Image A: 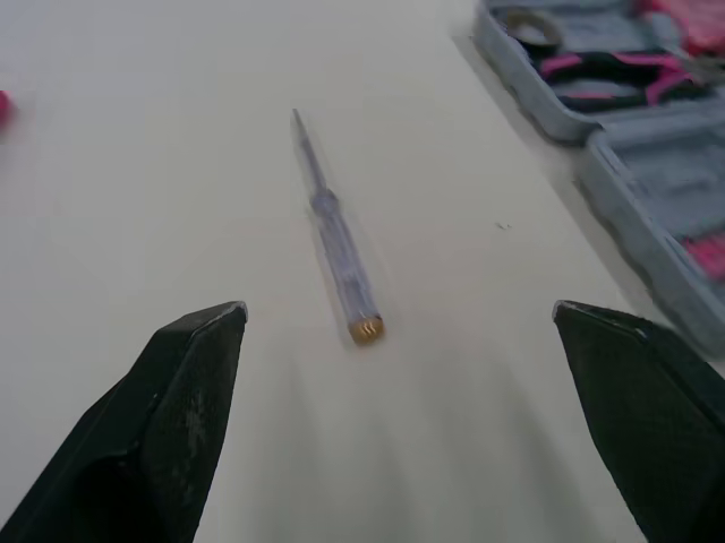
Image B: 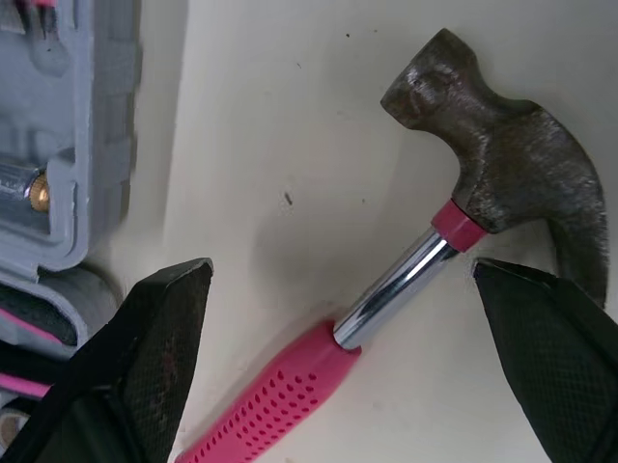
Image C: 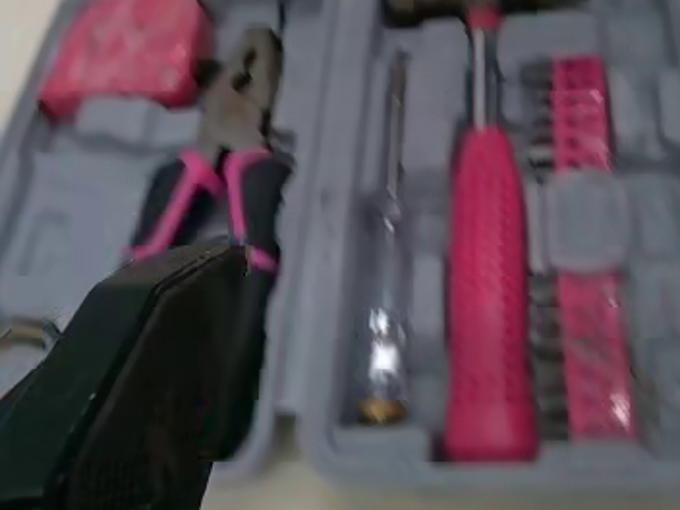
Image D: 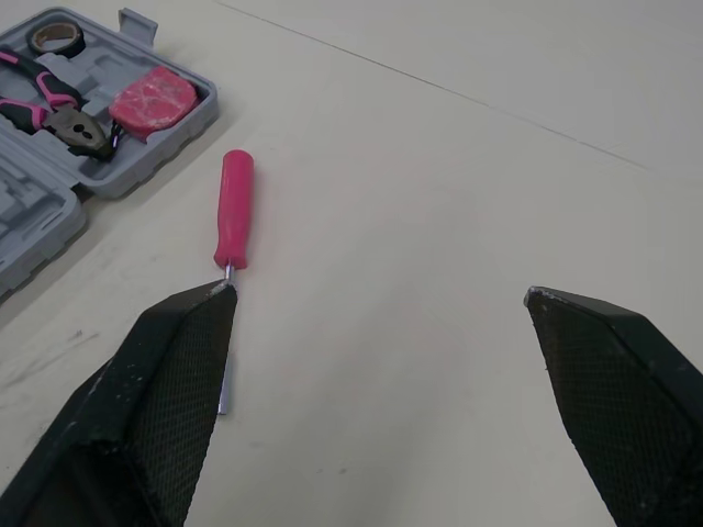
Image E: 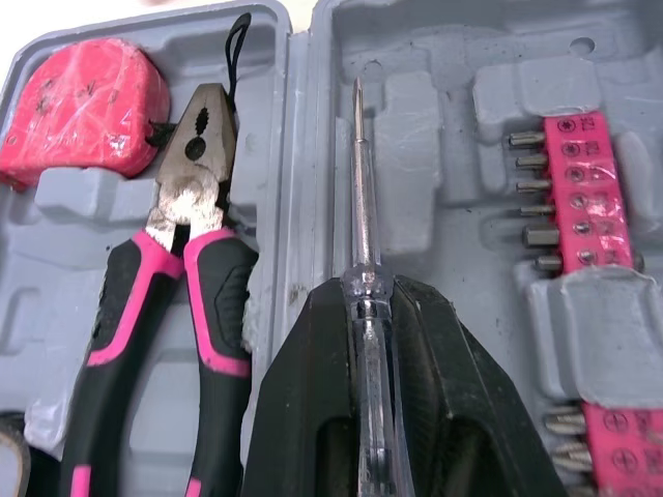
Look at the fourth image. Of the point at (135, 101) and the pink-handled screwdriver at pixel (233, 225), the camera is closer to the pink-handled screwdriver at pixel (233, 225).
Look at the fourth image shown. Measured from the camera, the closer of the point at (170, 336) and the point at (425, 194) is the point at (170, 336).
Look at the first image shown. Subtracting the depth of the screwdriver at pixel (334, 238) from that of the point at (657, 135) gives 35 mm.
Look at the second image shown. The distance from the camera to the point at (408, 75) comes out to 81 mm.
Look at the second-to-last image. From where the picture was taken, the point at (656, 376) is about 61 mm away.
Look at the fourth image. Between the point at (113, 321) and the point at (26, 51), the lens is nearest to the point at (113, 321).
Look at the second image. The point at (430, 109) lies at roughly 82 mm from the camera.
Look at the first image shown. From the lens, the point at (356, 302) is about 177 mm away.
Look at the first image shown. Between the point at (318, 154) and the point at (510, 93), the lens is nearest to the point at (318, 154).
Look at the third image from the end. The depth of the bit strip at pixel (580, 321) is 197 mm.
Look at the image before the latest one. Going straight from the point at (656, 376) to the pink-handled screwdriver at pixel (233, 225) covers 237 mm.
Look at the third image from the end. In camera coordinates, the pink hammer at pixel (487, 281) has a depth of 207 mm.
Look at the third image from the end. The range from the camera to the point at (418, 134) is 239 mm.
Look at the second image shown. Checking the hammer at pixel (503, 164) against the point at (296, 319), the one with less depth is the hammer at pixel (503, 164).
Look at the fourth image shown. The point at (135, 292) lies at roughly 256 mm from the camera.
